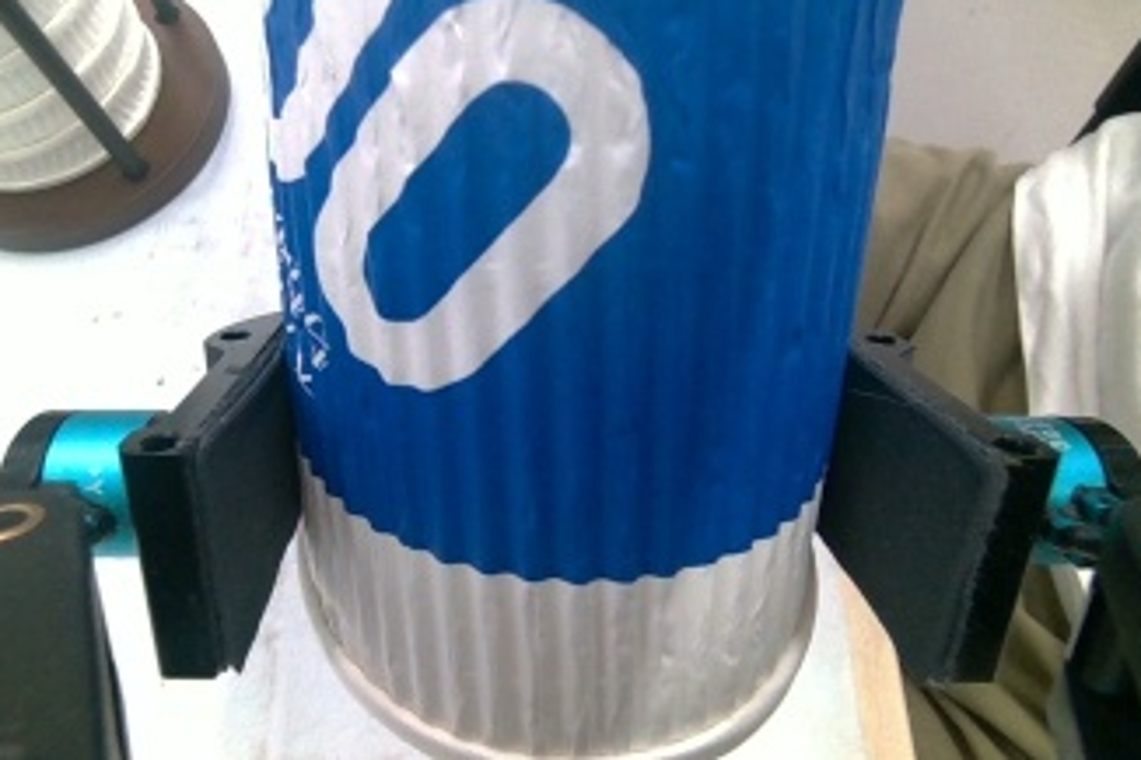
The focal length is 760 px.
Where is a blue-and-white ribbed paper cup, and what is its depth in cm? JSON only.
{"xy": [579, 110], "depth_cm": 5.7}
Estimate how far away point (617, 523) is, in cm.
7.2
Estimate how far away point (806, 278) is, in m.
0.068
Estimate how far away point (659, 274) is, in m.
0.063
